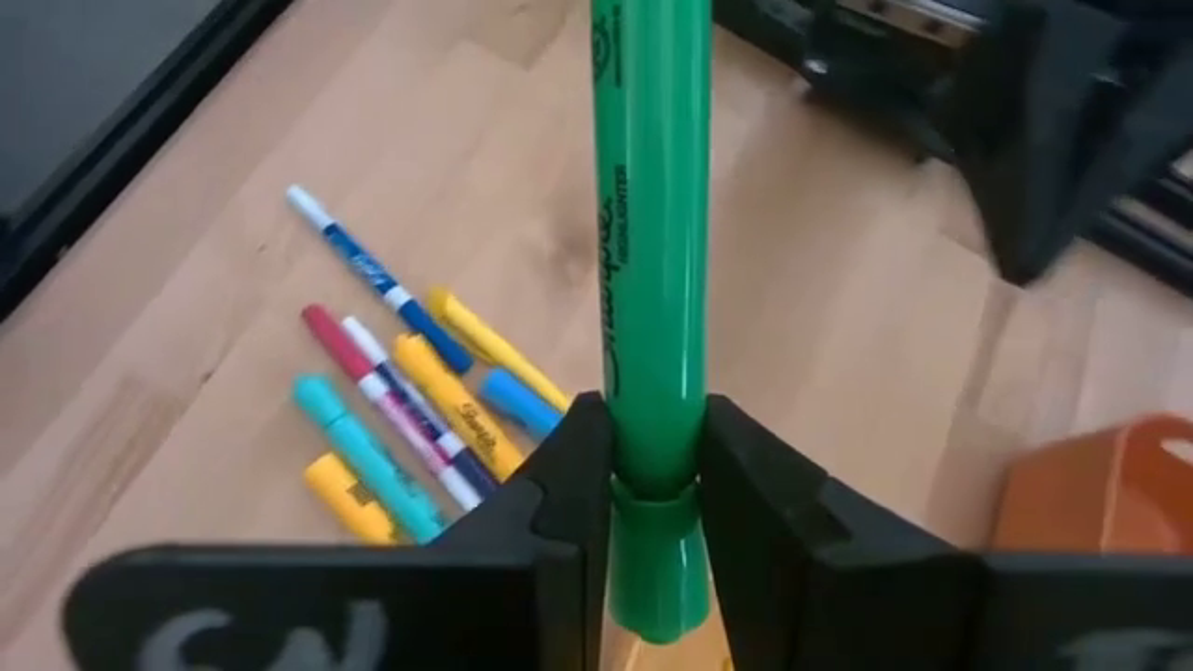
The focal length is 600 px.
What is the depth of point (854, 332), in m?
0.35
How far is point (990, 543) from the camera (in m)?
0.33
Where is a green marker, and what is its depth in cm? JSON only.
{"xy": [651, 243], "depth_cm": 9.1}
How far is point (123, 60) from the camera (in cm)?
30.9
